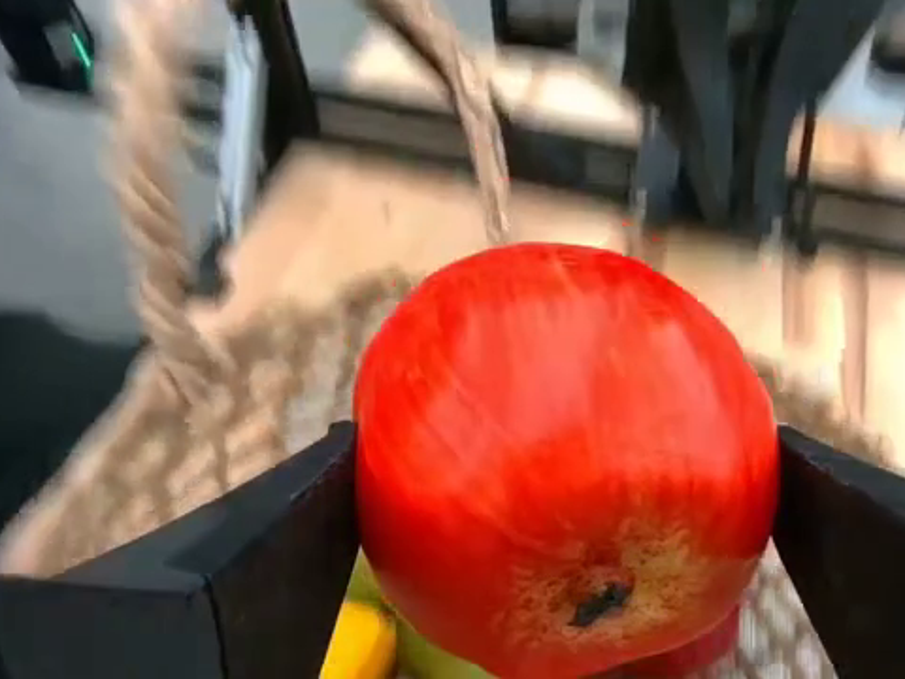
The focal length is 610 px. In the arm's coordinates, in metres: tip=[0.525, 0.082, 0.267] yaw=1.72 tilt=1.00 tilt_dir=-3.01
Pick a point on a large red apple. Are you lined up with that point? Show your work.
Large red apple: pixel (562, 453)
Spot straight below the gripper: (574, 448)
Offset right in the picture ~ -0.005 m
Offset up in the picture ~ -0.014 m
Picture right, in the arm's axes = (cos(yaw), sin(yaw)) = (cos(1.72), sin(1.72)) = (-0.149, 0.989)
Picture up, in the arm's axes = (-sin(yaw), cos(yaw)) = (-0.989, -0.149)
Move = offset right * picture right + offset up * picture up = -0.005 * (-0.149, 0.989) + (-0.014) * (-0.989, -0.149) = (0.015, -0.003) m
Goal = tip + move = (0.525, 0.082) + (0.015, -0.003) = (0.540, 0.079) m
Distance to move = sqrt(0.015**2 + (-0.003)**2) = 0.015 m
Lined up (within 0.02 m)? 0.015 < 0.02, so yes
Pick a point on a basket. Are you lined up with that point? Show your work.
Basket: pixel (460, 95)
Spot straight below the gripper: (574, 448)
Offset right in the picture ~ -0.028 m
Offset up in the picture ~ 0.126 m
Picture right, in the arm's axes = (cos(yaw), sin(yaw)) = (cos(1.72), sin(1.72)) = (-0.149, 0.989)
Picture up, in the arm's axes = (-sin(yaw), cos(yaw)) = (-0.989, -0.149)
Move = offset right * picture right + offset up * picture up = -0.028 * (-0.149, 0.989) + 0.126 * (-0.989, -0.149) = (-0.120, -0.046) m
Goal = tip + move = (0.525, 0.082) + (-0.120, -0.046) = (0.405, 0.036) m
Distance to move = sqrt((-0.120)**2 + (-0.046)**2) = 0.129 m
Lined up (within 0.02 m)? 0.129 >= 0.02, so no
